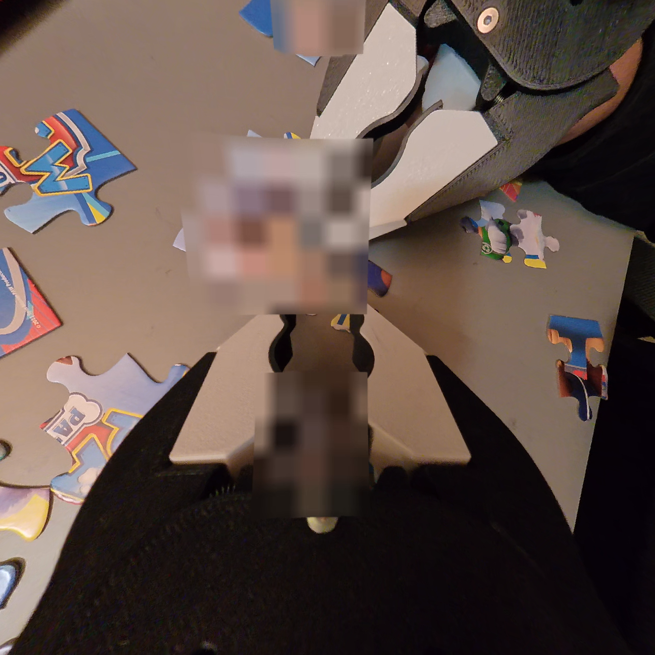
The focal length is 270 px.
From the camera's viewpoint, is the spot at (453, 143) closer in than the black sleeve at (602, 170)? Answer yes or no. yes
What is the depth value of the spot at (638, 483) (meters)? 0.177
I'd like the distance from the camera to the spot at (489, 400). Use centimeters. 17.4
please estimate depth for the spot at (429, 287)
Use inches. 7.0
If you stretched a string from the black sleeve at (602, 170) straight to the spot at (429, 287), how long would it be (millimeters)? 157
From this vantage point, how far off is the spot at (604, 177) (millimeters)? 201
